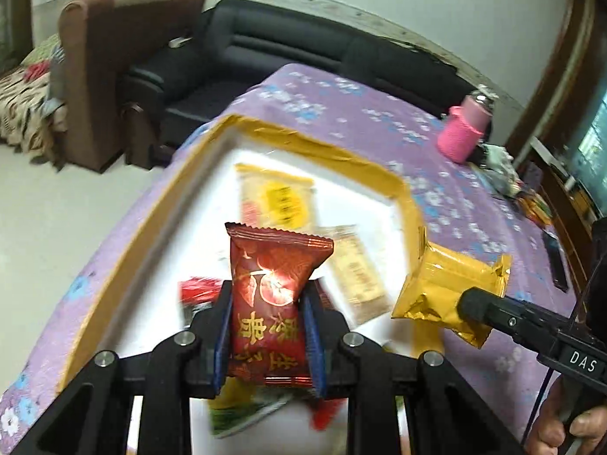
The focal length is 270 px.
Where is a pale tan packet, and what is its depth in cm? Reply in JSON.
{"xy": [356, 273], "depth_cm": 21.3}
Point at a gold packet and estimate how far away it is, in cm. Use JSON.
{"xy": [276, 199], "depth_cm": 22.8}
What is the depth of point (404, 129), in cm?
49.1
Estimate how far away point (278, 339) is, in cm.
8.9
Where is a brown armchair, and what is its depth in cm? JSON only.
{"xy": [108, 29], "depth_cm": 72.9}
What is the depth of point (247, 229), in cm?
10.9
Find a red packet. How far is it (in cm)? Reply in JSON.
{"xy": [273, 264], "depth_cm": 9.9}
